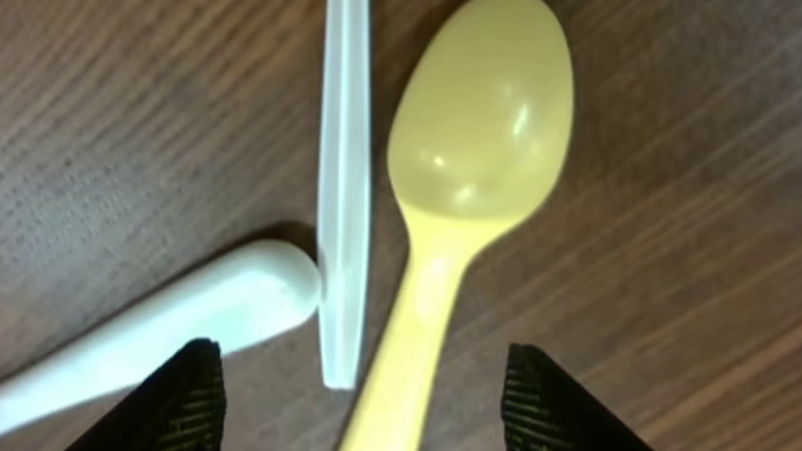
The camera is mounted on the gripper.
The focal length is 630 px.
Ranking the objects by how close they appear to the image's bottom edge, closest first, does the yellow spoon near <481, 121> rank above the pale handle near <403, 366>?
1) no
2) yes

1

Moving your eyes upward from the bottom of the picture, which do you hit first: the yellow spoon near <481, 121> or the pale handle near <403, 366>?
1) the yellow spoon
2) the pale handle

2

